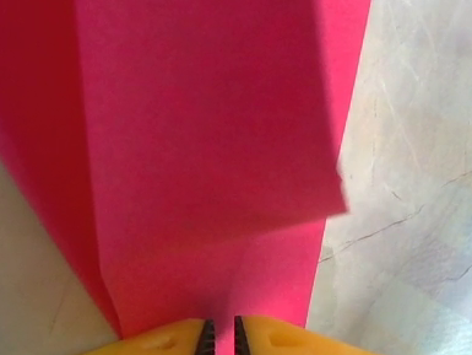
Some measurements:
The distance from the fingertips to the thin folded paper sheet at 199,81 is 5.2 cm.
